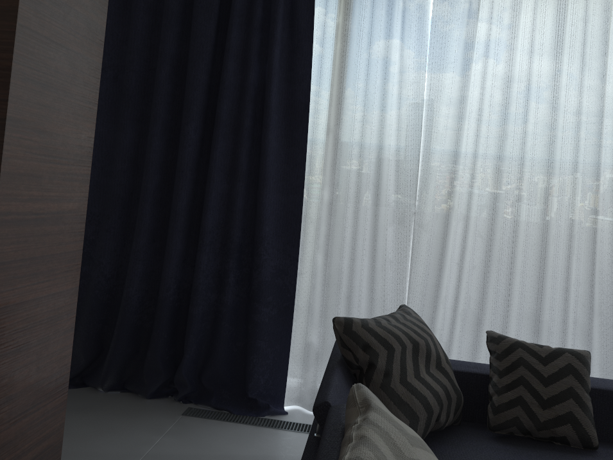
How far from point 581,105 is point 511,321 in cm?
117

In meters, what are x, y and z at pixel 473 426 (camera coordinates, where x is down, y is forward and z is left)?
(0.78, 2.33, -0.67)

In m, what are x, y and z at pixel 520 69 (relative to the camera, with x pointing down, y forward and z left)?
(-0.85, 2.94, -1.14)

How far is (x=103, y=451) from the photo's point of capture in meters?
2.51

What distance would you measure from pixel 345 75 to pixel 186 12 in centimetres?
97

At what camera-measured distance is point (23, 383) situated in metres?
1.71

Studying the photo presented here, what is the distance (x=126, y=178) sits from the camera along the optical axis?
3.15m

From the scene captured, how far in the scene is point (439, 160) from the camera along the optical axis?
9.94 feet

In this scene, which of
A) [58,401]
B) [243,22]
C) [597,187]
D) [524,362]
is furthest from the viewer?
[243,22]

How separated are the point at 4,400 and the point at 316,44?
2262mm

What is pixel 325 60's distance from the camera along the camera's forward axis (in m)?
3.05

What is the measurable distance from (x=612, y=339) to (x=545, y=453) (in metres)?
1.13

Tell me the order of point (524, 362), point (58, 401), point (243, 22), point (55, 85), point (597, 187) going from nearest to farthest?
1. point (55, 85)
2. point (58, 401)
3. point (524, 362)
4. point (597, 187)
5. point (243, 22)

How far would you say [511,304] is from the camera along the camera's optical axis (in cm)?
297

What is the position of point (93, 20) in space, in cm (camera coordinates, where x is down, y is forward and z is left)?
(-68, 182, 70)

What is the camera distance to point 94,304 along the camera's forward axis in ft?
10.4

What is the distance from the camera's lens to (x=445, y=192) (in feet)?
9.73

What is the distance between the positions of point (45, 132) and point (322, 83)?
5.64 ft

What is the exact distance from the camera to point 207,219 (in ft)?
10.00

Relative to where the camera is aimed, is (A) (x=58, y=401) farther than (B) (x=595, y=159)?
No

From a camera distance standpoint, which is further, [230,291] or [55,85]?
[230,291]

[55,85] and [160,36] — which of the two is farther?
[160,36]

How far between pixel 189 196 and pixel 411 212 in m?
1.21
